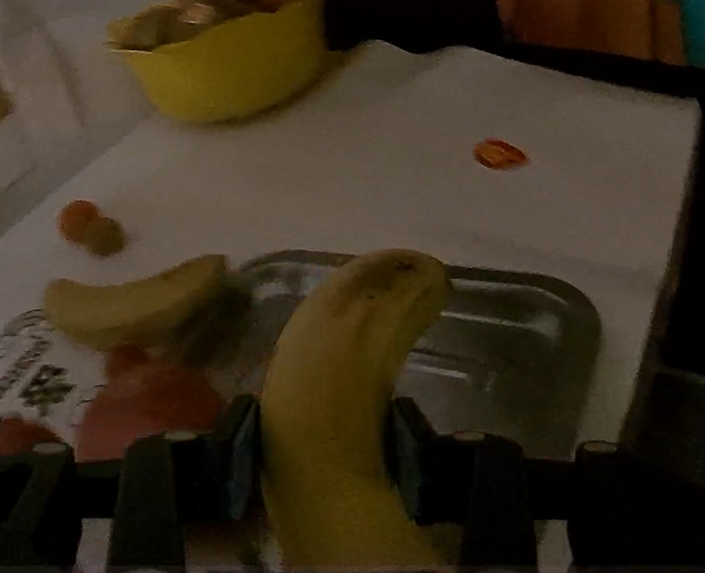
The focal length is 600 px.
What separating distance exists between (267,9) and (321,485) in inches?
16.10

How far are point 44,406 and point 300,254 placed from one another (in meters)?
0.171

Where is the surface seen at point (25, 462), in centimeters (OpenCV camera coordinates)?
(-5.2, 2.9, 8.3)

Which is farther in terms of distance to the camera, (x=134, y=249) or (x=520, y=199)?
(x=134, y=249)

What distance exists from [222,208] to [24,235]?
0.622 feet

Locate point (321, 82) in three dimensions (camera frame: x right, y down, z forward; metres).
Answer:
(-0.027, -0.186, 0.526)

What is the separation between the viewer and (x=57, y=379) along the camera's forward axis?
317 mm

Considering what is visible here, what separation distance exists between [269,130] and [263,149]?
31 mm

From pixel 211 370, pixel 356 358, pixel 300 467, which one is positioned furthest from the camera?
pixel 211 370

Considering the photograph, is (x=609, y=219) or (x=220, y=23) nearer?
(x=609, y=219)

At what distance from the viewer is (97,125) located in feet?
1.718

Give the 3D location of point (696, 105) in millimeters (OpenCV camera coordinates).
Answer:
(263, -134, 388)

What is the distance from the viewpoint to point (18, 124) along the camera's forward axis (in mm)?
453

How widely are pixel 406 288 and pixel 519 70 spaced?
37.9cm

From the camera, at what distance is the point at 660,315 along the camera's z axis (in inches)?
10.26

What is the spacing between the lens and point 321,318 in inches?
6.16

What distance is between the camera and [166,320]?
0.304m

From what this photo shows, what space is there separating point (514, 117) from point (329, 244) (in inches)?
6.97

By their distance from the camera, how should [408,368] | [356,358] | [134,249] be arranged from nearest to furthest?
[356,358]
[408,368]
[134,249]

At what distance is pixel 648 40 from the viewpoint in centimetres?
60.1

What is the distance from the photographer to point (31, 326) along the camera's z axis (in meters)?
0.360

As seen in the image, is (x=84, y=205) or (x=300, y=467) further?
(x=84, y=205)

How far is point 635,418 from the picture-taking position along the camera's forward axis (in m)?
0.232
